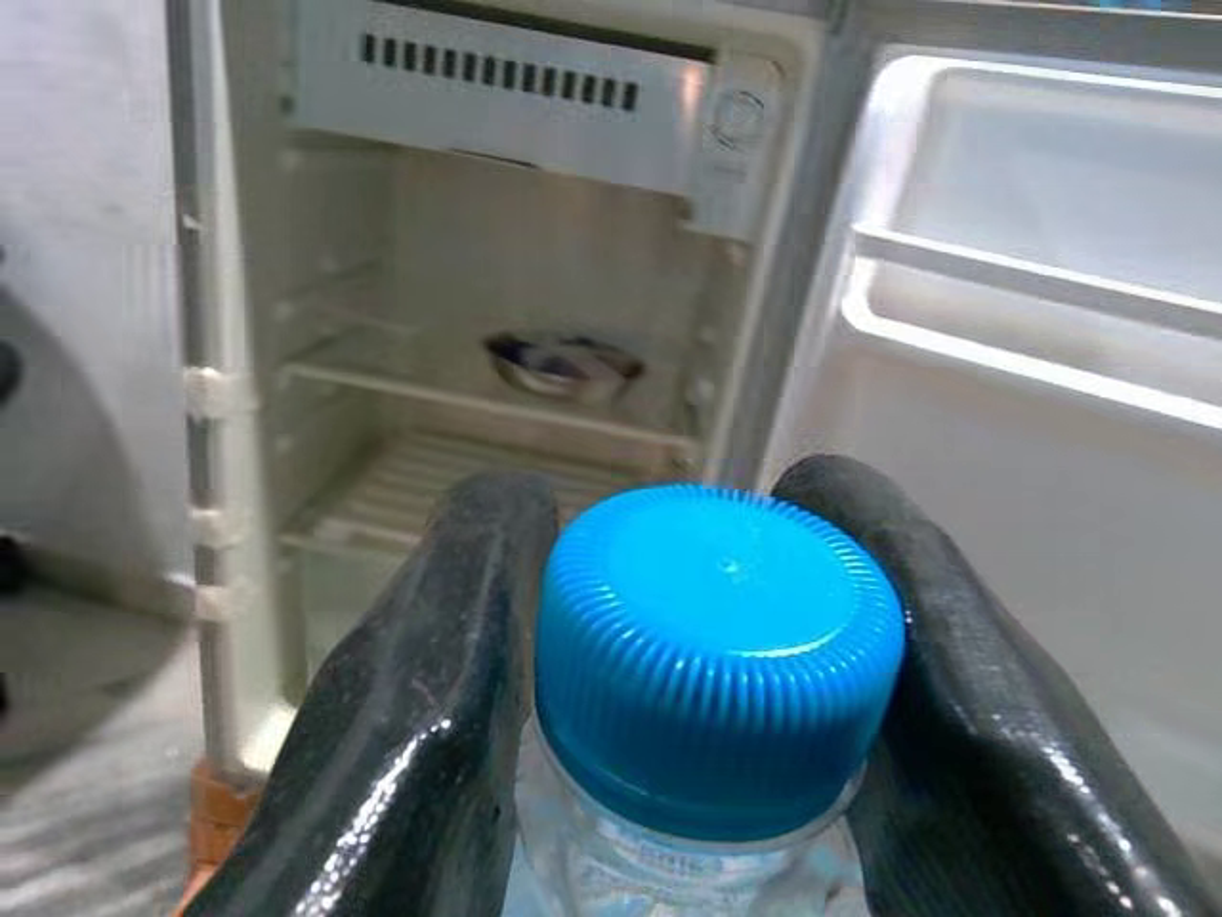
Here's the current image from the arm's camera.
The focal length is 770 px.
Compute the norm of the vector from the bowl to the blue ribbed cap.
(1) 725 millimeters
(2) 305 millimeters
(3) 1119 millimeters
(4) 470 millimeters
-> (1)
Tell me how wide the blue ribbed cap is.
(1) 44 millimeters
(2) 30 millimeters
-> (2)
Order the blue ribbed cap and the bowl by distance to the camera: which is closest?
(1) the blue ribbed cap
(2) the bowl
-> (1)
